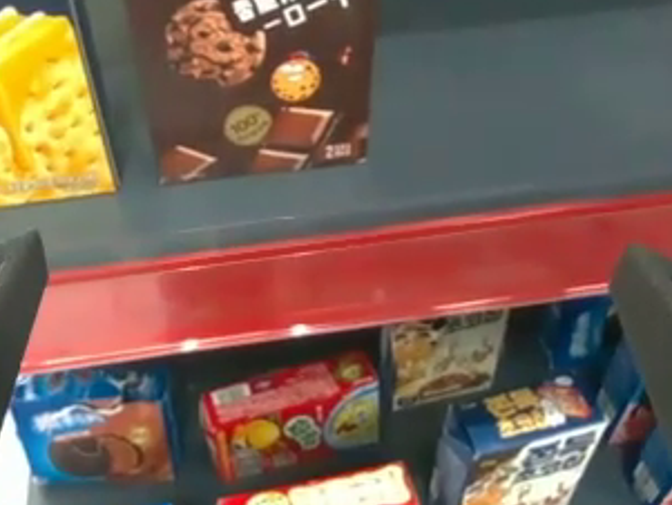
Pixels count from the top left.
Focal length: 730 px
What's the distance from my viewpoint to the spot at pixel <3, 298>?
10.5 centimetres
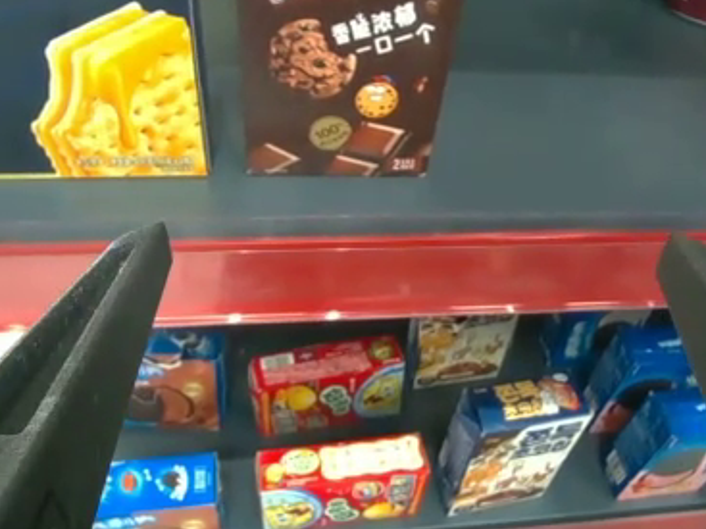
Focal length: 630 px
What's the distance from my viewpoint to the spot at pixel <651, 372>?
60.3 centimetres
